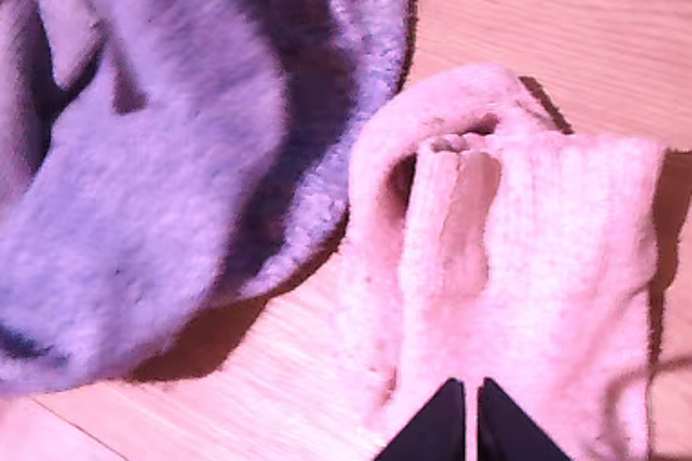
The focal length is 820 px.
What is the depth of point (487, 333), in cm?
28.3
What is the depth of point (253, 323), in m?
0.331
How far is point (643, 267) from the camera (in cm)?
27.8
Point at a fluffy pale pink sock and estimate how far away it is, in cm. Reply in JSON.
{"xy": [511, 271], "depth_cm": 28.2}
